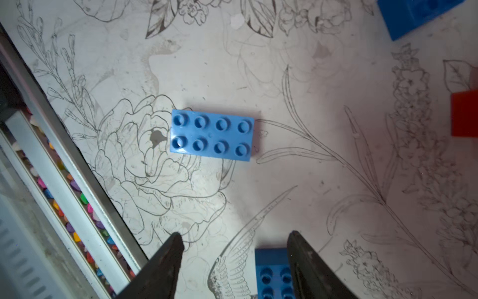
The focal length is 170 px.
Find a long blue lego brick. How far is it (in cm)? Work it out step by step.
Position in the image: (212, 134)
Opposite edges: (170, 130), (252, 139)
Apparent size = sqrt((252 - 170)^2 + (139 - 130)^2) = 82 px
Actual size: about 6.3 cm
Depth = focal length * actual size / apparent size = 170 * 6.3 / 82 = 13.1 cm
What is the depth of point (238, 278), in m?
0.16
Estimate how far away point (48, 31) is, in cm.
14.9
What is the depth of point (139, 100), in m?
0.15
